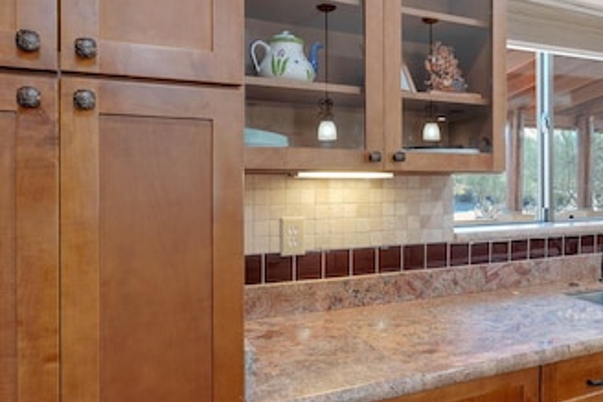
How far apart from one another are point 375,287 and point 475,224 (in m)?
0.62

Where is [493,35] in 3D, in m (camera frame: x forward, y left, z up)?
(1.72, -0.62, 0.54)

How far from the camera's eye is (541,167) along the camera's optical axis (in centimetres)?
245

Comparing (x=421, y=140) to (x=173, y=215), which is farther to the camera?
(x=421, y=140)

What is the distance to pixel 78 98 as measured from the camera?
1.02m

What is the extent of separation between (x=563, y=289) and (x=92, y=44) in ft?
6.09

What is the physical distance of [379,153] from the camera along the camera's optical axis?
5.18ft

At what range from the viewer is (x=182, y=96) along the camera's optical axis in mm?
1079

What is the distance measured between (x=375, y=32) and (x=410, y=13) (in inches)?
7.0

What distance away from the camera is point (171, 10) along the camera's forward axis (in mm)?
1076

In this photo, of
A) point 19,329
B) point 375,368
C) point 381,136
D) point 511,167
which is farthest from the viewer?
point 511,167

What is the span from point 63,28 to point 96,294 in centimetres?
45

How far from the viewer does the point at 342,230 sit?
191 centimetres

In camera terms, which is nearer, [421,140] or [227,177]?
[227,177]

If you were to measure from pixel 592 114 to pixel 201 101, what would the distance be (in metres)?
2.24

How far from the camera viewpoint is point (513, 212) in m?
2.41

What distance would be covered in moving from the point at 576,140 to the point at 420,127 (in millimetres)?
1289

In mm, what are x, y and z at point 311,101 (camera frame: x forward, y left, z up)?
(1587, -38, 280)

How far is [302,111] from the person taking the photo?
5.16ft

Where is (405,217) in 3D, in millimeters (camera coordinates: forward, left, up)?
(1997, -386, -60)

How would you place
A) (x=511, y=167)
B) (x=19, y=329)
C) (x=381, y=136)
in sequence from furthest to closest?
(x=511, y=167)
(x=381, y=136)
(x=19, y=329)

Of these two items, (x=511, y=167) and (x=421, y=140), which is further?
(x=511, y=167)

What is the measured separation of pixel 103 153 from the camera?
3.41ft
